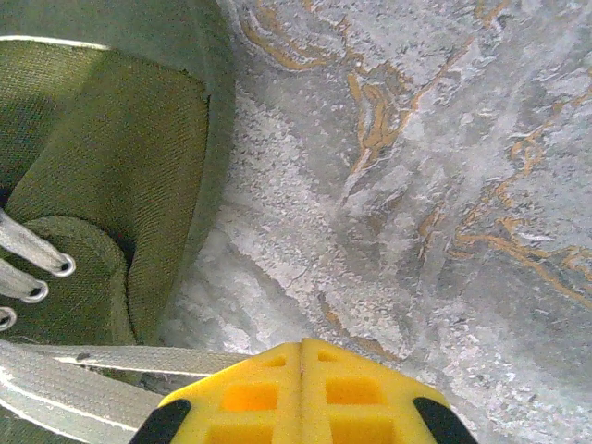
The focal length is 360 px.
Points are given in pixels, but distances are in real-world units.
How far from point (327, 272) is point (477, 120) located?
75 millimetres

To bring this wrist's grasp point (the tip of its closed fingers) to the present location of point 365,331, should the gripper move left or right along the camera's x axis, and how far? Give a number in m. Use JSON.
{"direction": "right", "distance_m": 0.025}

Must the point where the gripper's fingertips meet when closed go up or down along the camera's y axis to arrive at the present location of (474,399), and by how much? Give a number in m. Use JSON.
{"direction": "down", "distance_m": 0.030}

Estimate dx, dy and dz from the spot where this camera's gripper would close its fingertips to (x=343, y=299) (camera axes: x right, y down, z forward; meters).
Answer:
(0.017, -0.006, 0.044)

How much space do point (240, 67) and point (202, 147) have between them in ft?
0.127

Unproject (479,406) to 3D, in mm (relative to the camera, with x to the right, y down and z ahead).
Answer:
(67, 68, 132)

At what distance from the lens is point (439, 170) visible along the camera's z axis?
0.126m

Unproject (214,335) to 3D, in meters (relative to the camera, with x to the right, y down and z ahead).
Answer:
(-0.035, 0.047, 0.151)

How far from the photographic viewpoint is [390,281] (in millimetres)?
133

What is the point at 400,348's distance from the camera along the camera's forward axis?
0.445 ft

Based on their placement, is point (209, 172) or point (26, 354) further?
point (209, 172)

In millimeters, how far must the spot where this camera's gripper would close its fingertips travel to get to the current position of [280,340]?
54

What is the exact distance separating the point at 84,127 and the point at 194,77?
40 mm

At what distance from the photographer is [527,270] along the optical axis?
0.124 meters

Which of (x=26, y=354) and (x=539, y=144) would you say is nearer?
(x=26, y=354)

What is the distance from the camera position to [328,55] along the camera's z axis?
12.9 centimetres

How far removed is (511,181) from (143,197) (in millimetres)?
124

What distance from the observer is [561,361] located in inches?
4.90

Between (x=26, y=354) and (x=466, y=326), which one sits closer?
(x=26, y=354)

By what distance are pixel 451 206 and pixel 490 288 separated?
1.26 inches

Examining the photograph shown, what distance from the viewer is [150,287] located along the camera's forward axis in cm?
12.2

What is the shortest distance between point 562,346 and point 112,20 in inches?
7.30

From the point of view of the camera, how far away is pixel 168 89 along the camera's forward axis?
0.118 meters

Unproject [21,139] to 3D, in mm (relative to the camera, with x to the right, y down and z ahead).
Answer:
(-95, -29, 123)

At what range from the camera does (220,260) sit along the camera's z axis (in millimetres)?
146
